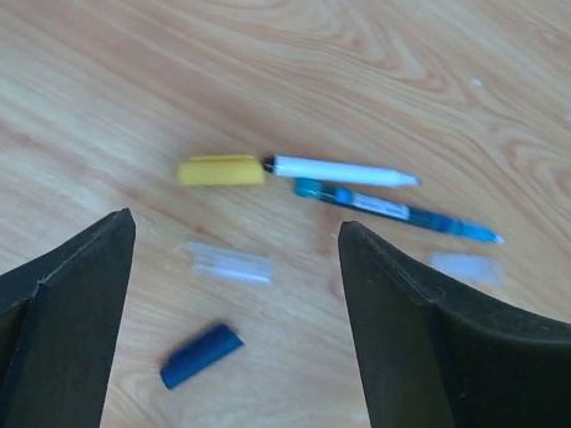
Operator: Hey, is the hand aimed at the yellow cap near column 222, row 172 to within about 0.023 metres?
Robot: No.
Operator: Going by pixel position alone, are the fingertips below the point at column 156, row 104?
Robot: Yes.
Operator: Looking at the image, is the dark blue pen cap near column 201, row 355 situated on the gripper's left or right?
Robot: left
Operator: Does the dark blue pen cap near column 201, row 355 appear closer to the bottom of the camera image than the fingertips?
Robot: Yes.
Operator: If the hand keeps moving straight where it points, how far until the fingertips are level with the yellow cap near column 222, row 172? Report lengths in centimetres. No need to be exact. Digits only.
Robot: 7
